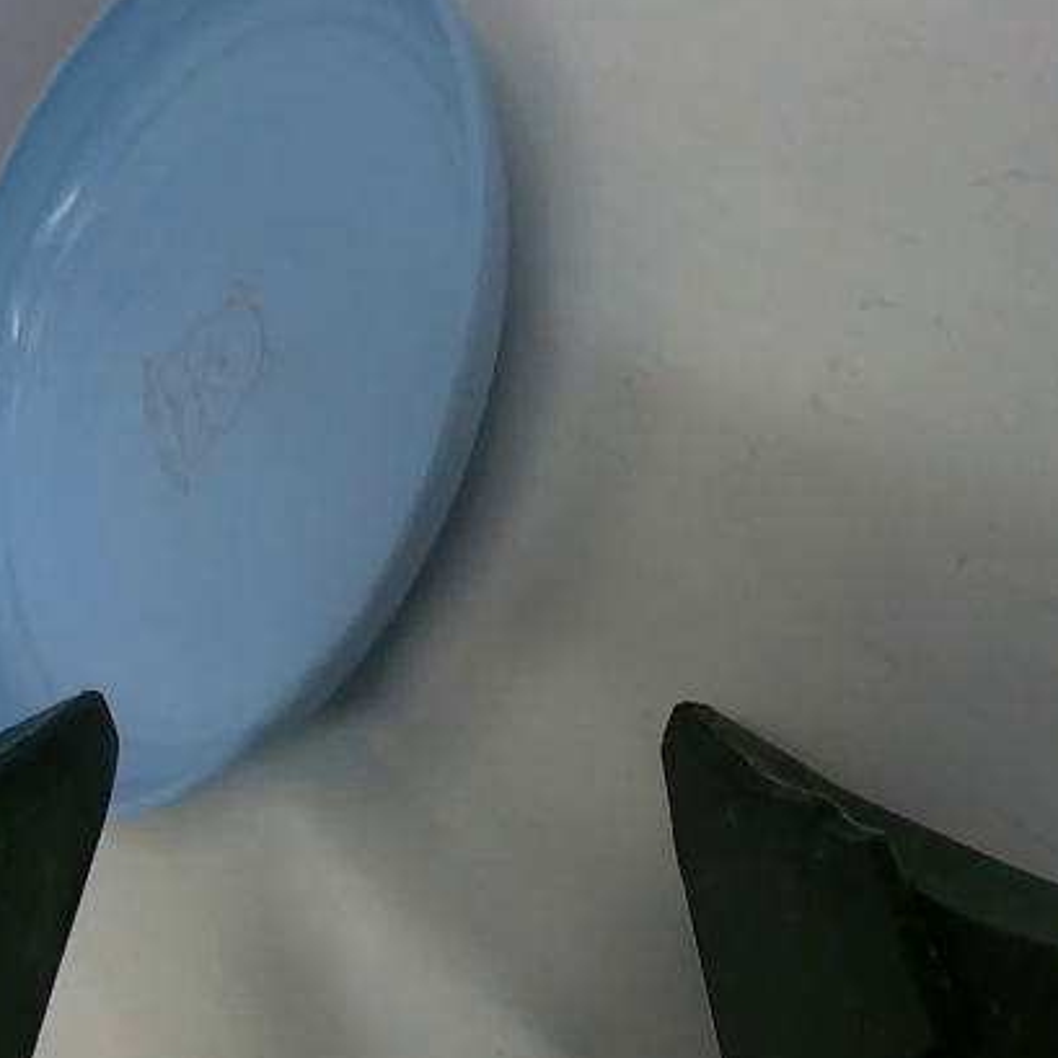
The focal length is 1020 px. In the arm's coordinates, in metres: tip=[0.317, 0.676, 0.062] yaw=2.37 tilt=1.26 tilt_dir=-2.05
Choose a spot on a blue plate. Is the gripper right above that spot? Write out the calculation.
Blue plate: pixel (218, 334)
Spot straight below the gripper: (498, 746)
Error right in the image ≈ -0.069 m
Error up in the image ≈ 0.096 m
Image right, in the arm's axes = (cos(yaw), sin(yaw)) = (cos(2.37), sin(2.37)) = (-0.717, 0.697)
Image up, in the arm's axes = (-sin(yaw), cos(yaw)) = (-0.697, -0.717)
Move = error right × image right + error up × image up = -0.069 × (-0.717, 0.697) + 0.096 × (-0.697, -0.717) = (-0.017, -0.117) m
Target = tip + move = (0.317, 0.676) + (-0.017, -0.117) = (0.300, 0.559) m
Length of the move = √((-0.017)² + (-0.117)²) = 0.118 m
Lined up (within 0.02 m)? 0.118 ≥ 0.02, so no
